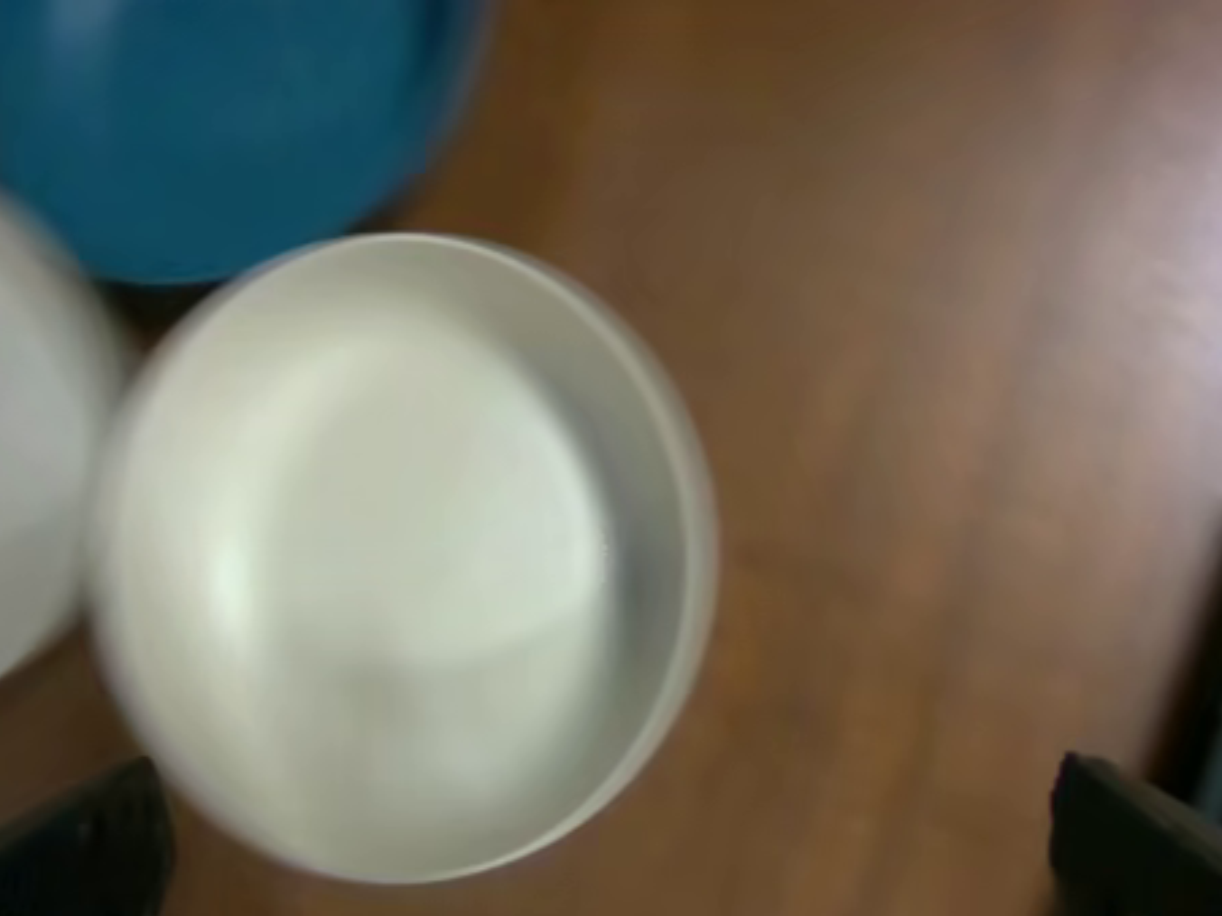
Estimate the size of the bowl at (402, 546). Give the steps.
Actual span: about 21.2 cm
Opposite edges: (363, 880), (448, 241)
Apparent span = sqrt((448 - 363)^2 + (880 - 241)^2) = 645 px
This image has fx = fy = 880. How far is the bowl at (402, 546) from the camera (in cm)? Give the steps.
Distance from the camera = focal length * actual span / apparent span = 880 * 21.2 / 645 = 28.9 cm
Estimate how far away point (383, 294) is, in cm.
31.2
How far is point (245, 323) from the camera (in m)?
0.30
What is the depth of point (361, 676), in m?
0.32
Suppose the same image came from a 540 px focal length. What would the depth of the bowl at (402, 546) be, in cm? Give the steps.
Distance from the camera = focal length * actual span / apparent span = 540 * 21.2 / 645 = 17.7 cm
